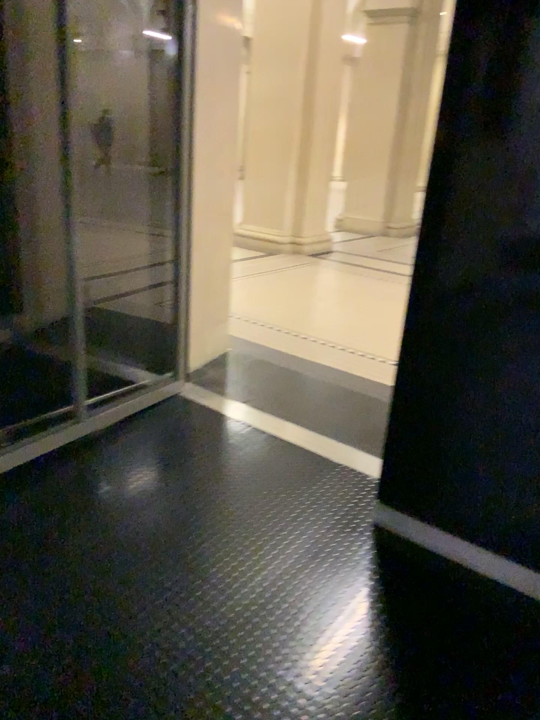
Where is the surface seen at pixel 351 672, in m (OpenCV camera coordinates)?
(0.23, 0.91, 1.69)

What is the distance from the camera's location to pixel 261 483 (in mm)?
2533

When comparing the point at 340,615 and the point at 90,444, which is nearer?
the point at 340,615

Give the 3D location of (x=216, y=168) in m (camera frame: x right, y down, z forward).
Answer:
(-0.29, -1.03, 3.36)

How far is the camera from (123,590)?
76.6 inches

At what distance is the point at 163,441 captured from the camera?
9.26ft

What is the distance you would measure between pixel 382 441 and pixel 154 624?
102 centimetres

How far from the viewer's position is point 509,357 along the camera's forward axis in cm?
185

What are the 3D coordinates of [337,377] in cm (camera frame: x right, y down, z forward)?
(42, 15, 364)

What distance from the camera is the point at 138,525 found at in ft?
7.40

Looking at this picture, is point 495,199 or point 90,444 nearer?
point 495,199

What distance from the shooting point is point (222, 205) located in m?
3.48

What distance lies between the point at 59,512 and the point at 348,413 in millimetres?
1546

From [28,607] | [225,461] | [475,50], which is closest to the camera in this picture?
[475,50]

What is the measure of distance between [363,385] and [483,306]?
5.62 feet

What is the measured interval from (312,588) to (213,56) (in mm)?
2602

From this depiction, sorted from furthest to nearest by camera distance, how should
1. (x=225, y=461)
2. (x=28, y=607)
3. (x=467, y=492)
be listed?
(x=225, y=461) → (x=467, y=492) → (x=28, y=607)

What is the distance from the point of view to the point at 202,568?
2.06m

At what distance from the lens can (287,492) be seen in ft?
8.14

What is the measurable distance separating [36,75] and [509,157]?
1.73 meters

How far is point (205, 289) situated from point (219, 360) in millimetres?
492

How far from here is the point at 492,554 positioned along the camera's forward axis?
6.64 ft
